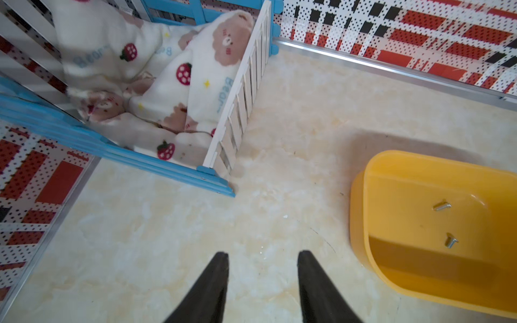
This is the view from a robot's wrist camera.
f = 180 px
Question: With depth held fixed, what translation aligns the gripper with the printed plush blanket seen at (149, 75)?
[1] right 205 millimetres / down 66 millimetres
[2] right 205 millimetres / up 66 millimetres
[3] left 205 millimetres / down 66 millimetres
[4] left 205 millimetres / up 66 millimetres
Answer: [4] left 205 millimetres / up 66 millimetres

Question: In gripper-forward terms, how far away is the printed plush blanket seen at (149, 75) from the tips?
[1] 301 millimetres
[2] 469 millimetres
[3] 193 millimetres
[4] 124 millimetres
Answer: [1] 301 millimetres

